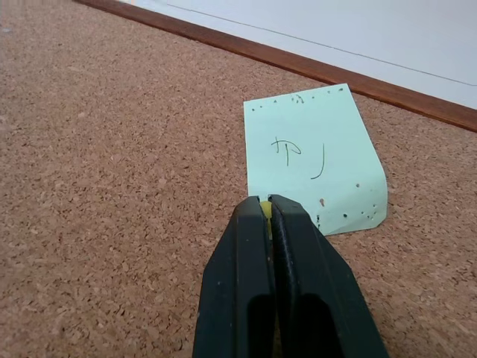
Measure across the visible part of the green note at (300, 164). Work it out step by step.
Real span ≈ 5.1 cm
Endpoints: (247, 174), (375, 152)
Span in the image = √((375 − 247)² + (174 − 152)²) = 130 px
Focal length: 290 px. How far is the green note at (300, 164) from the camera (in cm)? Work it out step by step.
Distance from the camera = focal length × real span ÷ span in the image = 290 × 5.1 ÷ 130 = 11.4 cm
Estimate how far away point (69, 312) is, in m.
0.084
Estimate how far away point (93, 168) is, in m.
0.120
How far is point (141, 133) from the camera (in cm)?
13.5
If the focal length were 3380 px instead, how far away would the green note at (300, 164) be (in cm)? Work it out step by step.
Distance from the camera = focal length × real span ÷ span in the image = 3380 × 5.1 ÷ 130 = 132.6 cm
